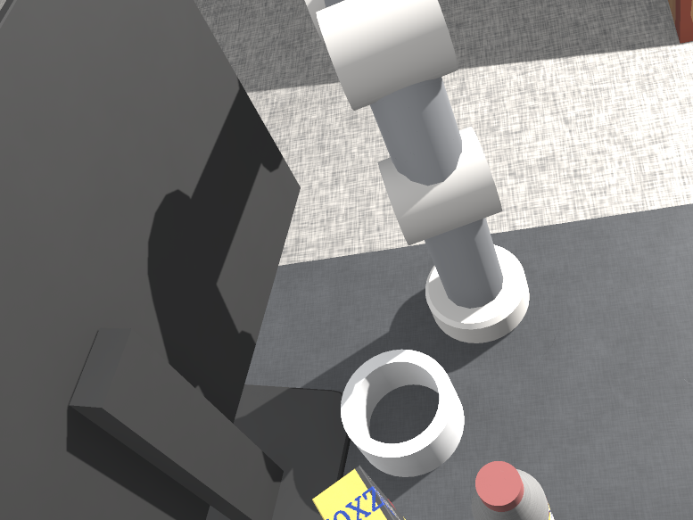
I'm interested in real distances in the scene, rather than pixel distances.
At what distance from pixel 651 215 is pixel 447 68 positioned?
332 millimetres

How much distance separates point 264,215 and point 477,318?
218 millimetres

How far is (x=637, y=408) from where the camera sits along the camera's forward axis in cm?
68.7

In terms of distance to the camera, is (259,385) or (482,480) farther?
(259,385)

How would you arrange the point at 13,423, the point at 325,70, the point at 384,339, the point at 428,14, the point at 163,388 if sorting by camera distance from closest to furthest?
the point at 13,423 < the point at 428,14 < the point at 163,388 < the point at 384,339 < the point at 325,70

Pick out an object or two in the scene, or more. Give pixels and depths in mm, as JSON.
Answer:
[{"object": "bottle", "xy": [509, 499], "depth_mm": 529}]

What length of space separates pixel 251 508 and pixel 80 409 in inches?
8.70

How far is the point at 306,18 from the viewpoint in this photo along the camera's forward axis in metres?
2.202

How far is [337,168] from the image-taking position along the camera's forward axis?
73.34 inches

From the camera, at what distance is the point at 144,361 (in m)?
0.547

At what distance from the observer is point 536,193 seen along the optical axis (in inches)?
65.07

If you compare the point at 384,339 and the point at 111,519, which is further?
the point at 384,339

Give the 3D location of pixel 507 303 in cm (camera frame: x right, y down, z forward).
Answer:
(14.5, 3.9, 73.9)

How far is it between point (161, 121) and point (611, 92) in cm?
134.9

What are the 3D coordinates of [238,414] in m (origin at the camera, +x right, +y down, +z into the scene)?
(-0.104, 0.149, 0.793)

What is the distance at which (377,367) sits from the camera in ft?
2.395

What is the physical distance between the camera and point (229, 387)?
70.6 centimetres

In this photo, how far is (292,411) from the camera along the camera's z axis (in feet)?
2.546
